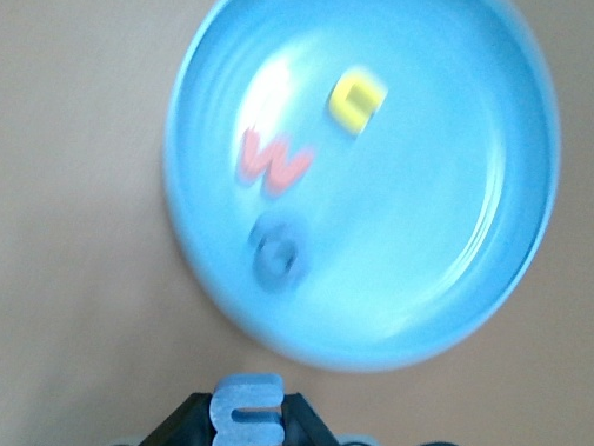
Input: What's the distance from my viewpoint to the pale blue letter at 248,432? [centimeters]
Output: 13.9
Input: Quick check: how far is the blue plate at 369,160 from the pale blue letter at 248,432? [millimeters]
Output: 145
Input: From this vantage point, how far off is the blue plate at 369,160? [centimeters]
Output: 23.3
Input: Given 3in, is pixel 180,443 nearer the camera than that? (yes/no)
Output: No
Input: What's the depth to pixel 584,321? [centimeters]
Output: 28.2
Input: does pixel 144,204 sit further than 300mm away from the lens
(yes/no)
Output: No
